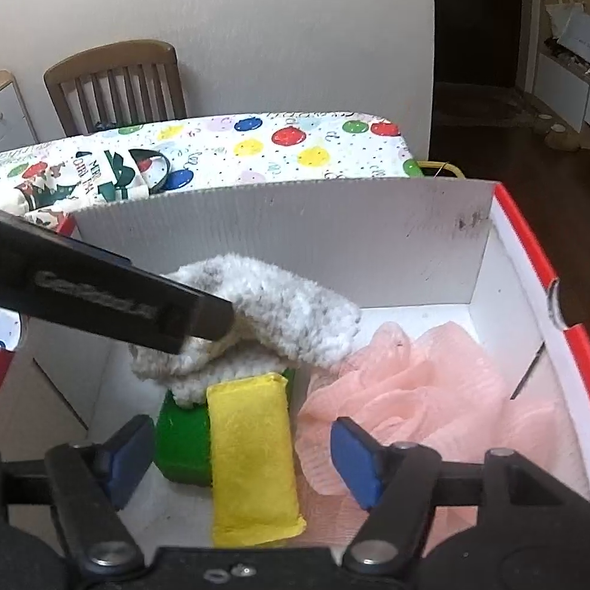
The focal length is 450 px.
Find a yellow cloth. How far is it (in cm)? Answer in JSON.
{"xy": [252, 457], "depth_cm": 20.8}
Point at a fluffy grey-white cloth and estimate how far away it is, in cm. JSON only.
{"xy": [299, 322], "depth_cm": 22.1}
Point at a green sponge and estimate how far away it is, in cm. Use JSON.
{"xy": [183, 432], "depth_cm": 24.1}
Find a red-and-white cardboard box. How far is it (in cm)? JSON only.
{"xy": [421, 252], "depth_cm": 28.0}
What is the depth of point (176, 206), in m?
0.271
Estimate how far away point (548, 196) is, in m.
1.576
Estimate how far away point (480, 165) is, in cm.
177.4
